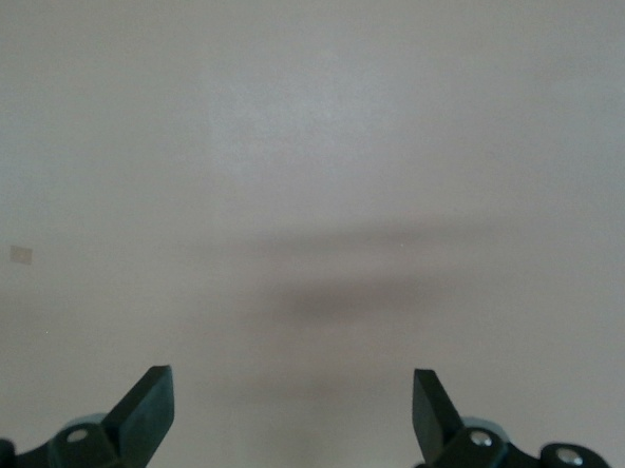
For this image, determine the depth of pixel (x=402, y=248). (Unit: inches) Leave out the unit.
21.9
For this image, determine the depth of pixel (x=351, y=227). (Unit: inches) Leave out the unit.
21.8
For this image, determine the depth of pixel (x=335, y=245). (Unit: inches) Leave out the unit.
21.9
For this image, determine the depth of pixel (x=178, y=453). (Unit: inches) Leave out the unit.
24.1
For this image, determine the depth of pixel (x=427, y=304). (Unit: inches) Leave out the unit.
22.3
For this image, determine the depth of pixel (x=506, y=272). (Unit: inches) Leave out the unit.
21.9
